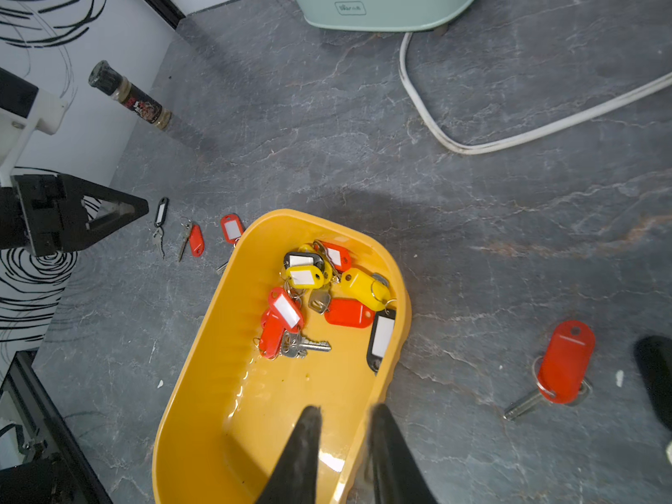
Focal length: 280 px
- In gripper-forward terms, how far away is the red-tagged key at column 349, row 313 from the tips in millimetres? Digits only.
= 138
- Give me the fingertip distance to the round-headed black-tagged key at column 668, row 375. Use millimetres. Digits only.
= 189
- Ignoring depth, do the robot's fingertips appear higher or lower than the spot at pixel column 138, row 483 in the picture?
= higher
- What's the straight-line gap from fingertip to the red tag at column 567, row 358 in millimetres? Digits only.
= 156
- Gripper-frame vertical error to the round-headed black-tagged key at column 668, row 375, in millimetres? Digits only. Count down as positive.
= 39
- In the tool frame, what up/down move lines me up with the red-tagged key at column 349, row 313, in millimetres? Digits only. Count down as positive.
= 71
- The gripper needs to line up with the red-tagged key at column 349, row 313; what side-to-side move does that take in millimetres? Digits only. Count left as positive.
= -2
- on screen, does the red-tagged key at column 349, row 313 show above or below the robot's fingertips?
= above
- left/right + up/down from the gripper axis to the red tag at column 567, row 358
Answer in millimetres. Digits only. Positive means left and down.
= -135, 43
